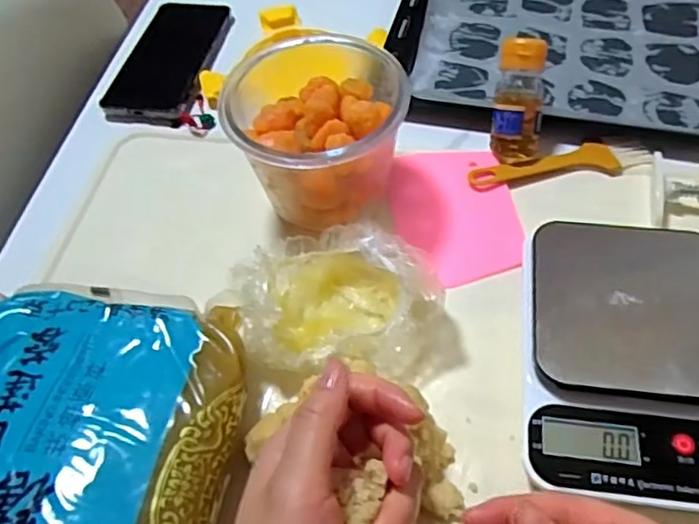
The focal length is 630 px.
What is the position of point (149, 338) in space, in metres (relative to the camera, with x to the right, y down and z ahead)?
(-0.120, 0.046, 0.390)

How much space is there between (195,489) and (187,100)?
0.36m

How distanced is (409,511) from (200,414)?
141 mm

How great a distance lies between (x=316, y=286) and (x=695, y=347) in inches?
9.45

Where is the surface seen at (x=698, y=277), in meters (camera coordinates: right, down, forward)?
(0.222, 0.010, 0.390)

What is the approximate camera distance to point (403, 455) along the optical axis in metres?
0.28

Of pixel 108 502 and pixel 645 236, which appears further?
pixel 645 236

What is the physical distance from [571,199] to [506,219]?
5.3 cm

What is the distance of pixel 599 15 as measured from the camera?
60.3 cm

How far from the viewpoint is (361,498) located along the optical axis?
0.27 metres

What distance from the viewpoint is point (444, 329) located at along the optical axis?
42.3 cm

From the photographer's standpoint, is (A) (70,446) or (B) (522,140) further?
(B) (522,140)

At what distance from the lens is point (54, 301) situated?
1.379 feet

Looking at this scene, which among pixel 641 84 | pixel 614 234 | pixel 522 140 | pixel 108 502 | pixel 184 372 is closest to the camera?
pixel 108 502

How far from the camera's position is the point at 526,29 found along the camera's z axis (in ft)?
1.98

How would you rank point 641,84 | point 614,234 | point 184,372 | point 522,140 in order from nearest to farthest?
point 184,372 < point 614,234 < point 522,140 < point 641,84

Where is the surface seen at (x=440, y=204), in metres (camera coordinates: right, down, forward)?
(0.072, -0.045, 0.487)

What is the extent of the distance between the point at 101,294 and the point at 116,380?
3.08 inches

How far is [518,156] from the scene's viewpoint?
501mm

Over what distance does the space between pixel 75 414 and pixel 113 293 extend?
0.302 feet

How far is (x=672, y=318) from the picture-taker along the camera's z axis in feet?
1.24

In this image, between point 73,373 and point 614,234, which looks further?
point 614,234

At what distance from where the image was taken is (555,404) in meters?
0.37
